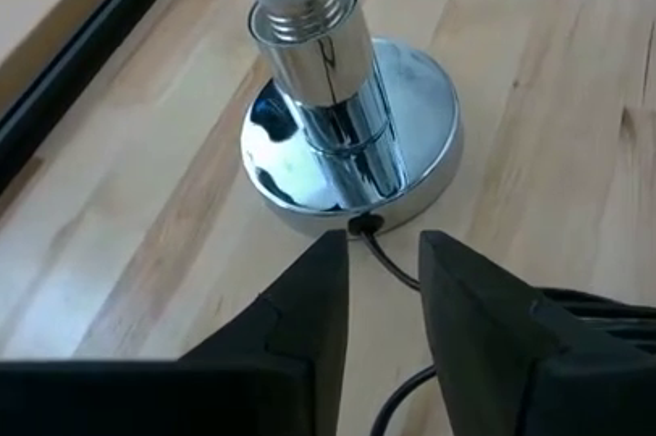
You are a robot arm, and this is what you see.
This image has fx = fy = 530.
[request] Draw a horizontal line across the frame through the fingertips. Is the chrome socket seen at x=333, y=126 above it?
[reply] yes
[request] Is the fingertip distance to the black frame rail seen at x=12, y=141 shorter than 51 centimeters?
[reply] yes
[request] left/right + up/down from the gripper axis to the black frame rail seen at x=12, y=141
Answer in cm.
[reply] left: 18.9 centimeters, down: 3.2 centimeters
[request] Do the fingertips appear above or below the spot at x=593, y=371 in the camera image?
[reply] above
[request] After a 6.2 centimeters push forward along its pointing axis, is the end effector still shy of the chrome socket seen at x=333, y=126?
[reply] yes
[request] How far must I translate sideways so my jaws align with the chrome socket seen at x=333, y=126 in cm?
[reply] left: 1.2 centimeters
